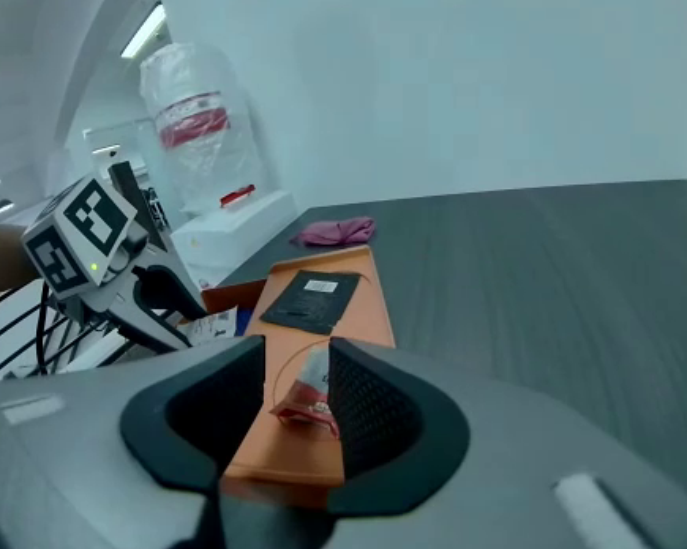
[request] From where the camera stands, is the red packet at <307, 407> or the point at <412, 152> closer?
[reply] red packet at <307, 407>
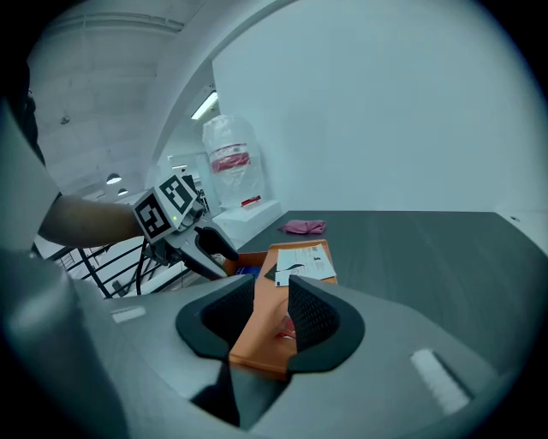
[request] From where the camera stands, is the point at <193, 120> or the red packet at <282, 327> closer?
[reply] red packet at <282, 327>
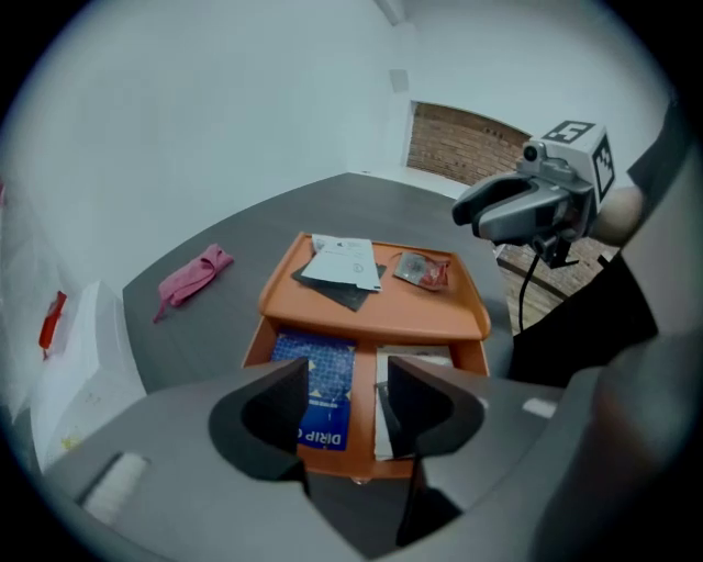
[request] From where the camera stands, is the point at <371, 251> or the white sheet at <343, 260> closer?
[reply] white sheet at <343, 260>
